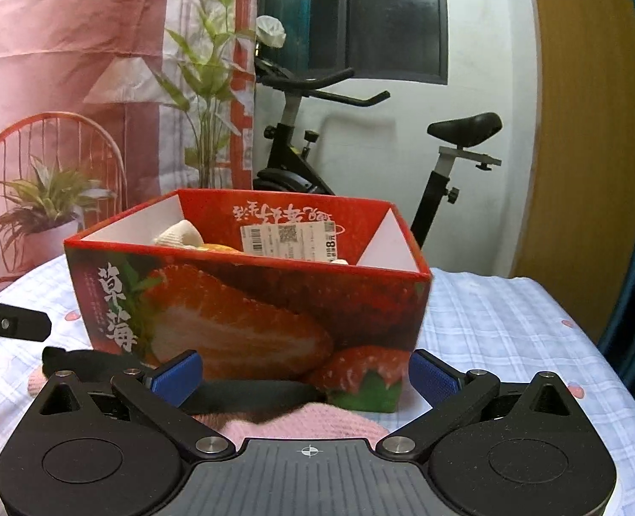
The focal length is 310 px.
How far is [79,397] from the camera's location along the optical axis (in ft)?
0.192

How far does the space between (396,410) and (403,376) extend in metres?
0.043

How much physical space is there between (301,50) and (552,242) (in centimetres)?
151.9

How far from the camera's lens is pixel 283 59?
1448 millimetres

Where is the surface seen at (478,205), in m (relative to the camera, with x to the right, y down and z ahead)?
(0.649, -0.220, 1.148)

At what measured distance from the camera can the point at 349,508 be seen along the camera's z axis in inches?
1.52

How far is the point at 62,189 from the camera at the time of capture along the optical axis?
51.1 centimetres

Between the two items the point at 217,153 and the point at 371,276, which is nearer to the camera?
the point at 371,276

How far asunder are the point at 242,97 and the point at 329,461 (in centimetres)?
111.0

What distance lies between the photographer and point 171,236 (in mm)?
358

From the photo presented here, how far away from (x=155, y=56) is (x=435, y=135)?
84.5 centimetres

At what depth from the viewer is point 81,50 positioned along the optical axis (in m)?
0.436

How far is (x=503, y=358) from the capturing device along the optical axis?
302 mm

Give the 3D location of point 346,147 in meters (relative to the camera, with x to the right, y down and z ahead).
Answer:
(0.129, -0.485, 1.326)

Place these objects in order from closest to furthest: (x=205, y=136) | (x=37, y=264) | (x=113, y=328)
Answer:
1. (x=113, y=328)
2. (x=37, y=264)
3. (x=205, y=136)

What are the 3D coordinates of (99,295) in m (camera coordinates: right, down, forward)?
(-0.193, 0.030, 0.231)

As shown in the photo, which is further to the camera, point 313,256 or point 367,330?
point 313,256

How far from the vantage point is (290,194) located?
16.13 inches

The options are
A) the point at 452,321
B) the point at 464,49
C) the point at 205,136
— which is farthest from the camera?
the point at 464,49

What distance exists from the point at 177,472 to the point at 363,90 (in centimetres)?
142.2

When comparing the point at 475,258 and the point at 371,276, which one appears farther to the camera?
the point at 475,258

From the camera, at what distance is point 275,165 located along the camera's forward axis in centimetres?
118.7

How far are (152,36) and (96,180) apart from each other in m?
0.408
